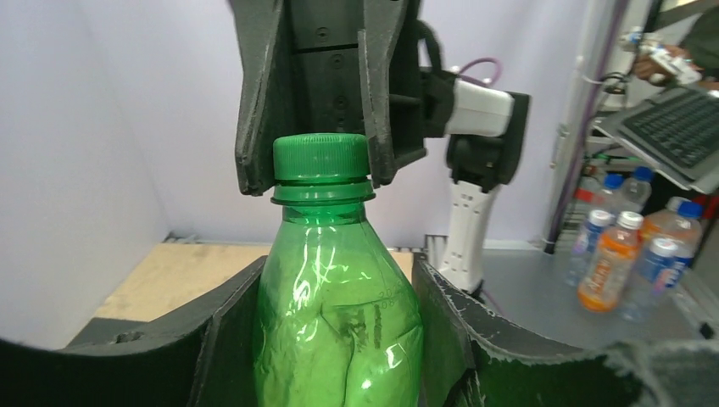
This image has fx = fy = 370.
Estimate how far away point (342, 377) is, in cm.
9.9
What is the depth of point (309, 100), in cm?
17.1
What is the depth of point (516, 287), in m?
0.813
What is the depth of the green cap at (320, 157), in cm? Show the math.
True size ≈ 2.0 cm
Opposite edges: (319, 133), (323, 202)
Apparent size = √((323 - 319)² + (202 - 133)²) = 69 px
Distance from the camera = focal length · true size / apparent size = 370 · 2.0 / 69 = 10.7 cm
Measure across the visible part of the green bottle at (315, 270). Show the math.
True size ≈ 4.2 cm
Opposite edges: (264, 270), (400, 270)
Apparent size = 400 - 264 = 136 px
